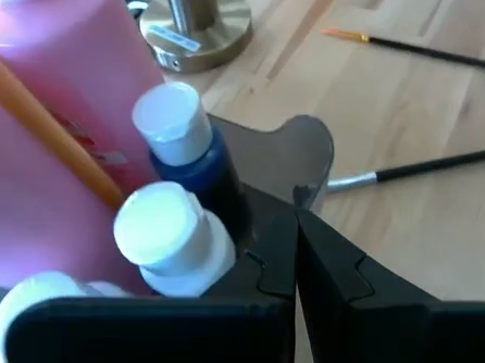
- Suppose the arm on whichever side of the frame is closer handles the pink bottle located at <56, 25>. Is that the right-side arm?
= no
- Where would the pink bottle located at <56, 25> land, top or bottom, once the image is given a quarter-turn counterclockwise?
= bottom
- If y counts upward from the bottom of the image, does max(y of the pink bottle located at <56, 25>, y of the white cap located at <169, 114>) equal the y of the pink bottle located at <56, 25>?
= yes
